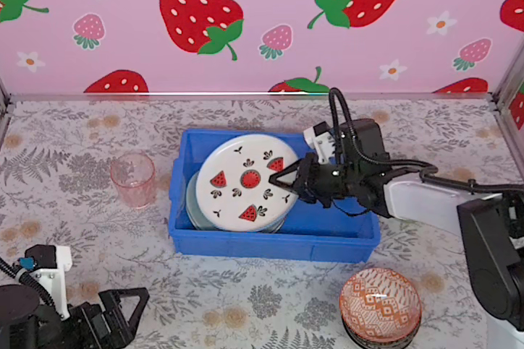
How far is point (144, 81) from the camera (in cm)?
125.3
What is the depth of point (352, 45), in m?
1.175
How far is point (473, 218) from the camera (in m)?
0.560
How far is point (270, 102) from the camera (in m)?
1.234
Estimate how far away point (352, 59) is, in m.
1.204
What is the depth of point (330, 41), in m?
1.160
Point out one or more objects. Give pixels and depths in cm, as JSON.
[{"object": "red patterned bowl", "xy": [381, 309], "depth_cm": 83.7}, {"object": "pink translucent cup", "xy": [134, 175], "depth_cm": 109.1}]
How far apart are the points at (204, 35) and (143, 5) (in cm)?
14.5
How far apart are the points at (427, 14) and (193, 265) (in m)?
0.714
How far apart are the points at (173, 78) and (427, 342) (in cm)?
76.2
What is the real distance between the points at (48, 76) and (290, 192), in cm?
65.8
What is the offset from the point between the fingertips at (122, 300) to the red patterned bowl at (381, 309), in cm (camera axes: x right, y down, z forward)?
38.4, 5.2, 13.0
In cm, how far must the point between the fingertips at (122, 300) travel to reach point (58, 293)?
10.9
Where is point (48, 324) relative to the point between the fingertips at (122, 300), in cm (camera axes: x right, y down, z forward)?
-6.5, -0.3, -10.1
